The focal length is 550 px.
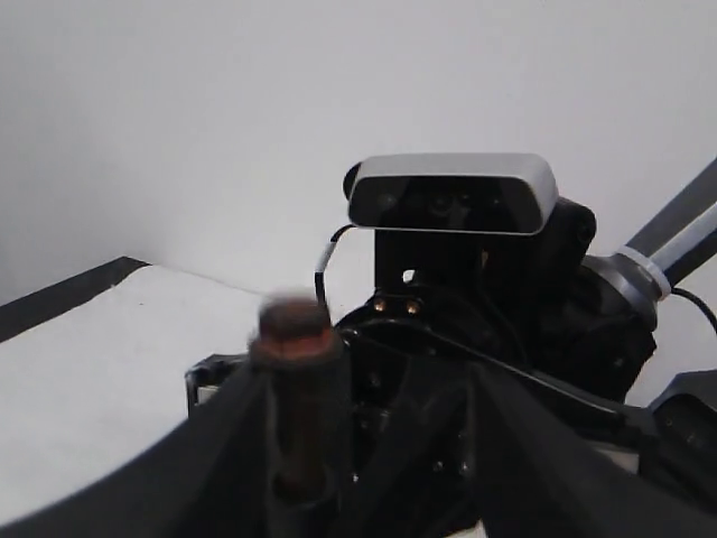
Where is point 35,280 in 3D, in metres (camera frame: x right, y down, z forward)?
(-0.540, 0.060, 0.930)

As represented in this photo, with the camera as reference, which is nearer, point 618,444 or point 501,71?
point 618,444

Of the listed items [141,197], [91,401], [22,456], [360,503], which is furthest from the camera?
[141,197]

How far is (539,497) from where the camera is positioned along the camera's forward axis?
7.9 cm

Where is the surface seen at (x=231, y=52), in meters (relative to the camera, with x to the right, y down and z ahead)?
(-0.161, -0.243, 0.699)

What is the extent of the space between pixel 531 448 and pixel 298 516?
0.07 m

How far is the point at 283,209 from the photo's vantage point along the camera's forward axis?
2.503ft

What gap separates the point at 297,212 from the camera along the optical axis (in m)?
0.76

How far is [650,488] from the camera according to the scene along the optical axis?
0.07 meters

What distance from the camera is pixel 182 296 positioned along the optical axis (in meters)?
0.77

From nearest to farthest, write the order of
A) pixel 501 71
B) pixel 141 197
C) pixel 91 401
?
pixel 91 401
pixel 501 71
pixel 141 197

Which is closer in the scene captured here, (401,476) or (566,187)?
(401,476)

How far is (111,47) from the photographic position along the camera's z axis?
746 millimetres

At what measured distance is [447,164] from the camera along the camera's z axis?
7.73 inches

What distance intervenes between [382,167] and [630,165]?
49.1 centimetres

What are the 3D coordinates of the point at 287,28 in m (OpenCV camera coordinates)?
(-0.086, -0.259, 0.666)

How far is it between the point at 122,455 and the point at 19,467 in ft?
0.24

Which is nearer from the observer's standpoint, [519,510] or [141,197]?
[519,510]

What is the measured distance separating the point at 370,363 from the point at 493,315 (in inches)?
2.51

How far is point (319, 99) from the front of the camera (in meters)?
0.69

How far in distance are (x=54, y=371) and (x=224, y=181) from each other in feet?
1.07

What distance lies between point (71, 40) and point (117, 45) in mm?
72

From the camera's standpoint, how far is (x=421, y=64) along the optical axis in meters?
0.63
